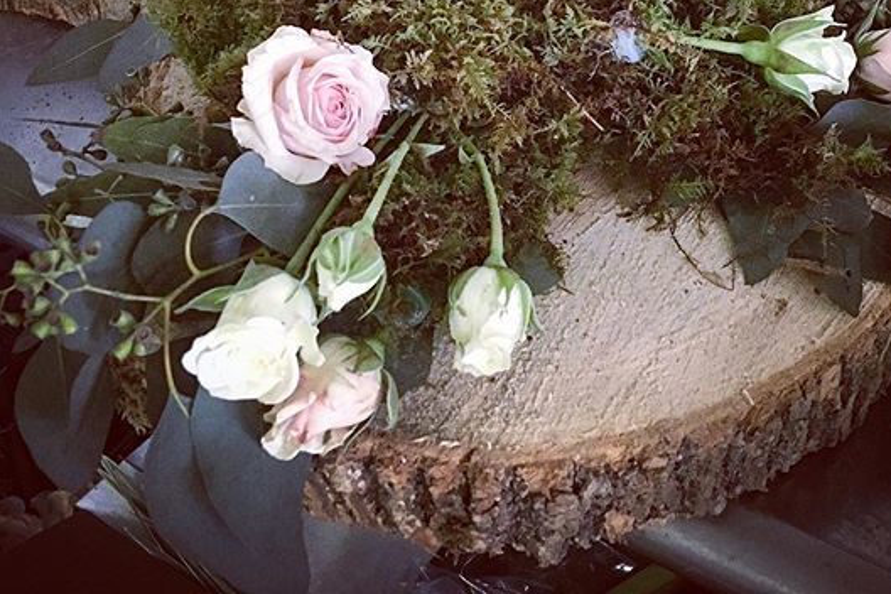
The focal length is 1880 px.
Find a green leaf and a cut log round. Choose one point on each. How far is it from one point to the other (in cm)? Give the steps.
Green leaf: pixel (64, 412), depth ≈ 67.1 cm
Cut log round: pixel (620, 399), depth ≈ 68.7 cm
Gap across the image ≈ 19.9 cm
Depth gap = 68.7 - 67.1 = 1.6 cm
Straight-line distance = √(gap across the image² + depth gap²) = √(19.9² + 1.6²) = 20.0 cm
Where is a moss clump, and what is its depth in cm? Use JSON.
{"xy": [512, 43], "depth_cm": 71.2}
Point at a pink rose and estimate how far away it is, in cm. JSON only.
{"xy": [309, 105], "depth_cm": 65.6}
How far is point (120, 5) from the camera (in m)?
0.918
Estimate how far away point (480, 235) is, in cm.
68.6
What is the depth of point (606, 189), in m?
0.761
